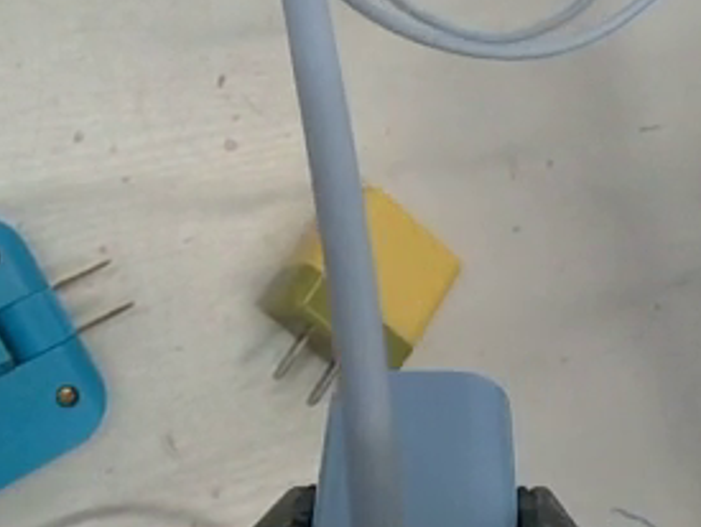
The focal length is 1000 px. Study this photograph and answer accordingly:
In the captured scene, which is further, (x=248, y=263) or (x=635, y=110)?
(x=635, y=110)

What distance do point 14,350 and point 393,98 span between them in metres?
0.138

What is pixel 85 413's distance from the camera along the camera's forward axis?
10.39 inches

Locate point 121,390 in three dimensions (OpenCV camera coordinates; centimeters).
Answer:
(-6.3, 3.5, 28.2)

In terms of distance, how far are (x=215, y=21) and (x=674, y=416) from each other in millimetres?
210

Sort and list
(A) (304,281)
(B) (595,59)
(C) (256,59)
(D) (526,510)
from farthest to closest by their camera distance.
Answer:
(B) (595,59) > (C) (256,59) > (A) (304,281) > (D) (526,510)

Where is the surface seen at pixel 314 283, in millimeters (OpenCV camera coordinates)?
(-9, 6, 280)

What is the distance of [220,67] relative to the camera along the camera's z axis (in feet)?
0.989

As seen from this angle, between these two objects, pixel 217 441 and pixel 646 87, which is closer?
pixel 217 441

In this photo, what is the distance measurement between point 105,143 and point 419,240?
9.1 cm

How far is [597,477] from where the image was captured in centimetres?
34.0

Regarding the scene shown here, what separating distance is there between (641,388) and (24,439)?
0.209m

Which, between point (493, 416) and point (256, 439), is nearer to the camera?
point (493, 416)

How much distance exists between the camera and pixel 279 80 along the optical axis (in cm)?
30.8

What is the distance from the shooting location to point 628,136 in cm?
35.8

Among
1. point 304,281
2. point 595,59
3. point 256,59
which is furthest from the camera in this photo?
point 595,59

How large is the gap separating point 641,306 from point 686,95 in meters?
0.084

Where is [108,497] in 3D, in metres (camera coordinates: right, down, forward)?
(-0.066, 0.064, 0.278)

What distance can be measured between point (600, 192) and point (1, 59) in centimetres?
19.6

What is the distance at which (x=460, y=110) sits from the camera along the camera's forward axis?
331 mm

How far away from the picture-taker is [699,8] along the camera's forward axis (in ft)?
1.233

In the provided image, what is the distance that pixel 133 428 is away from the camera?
0.927 feet

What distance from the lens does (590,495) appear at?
13.34 inches
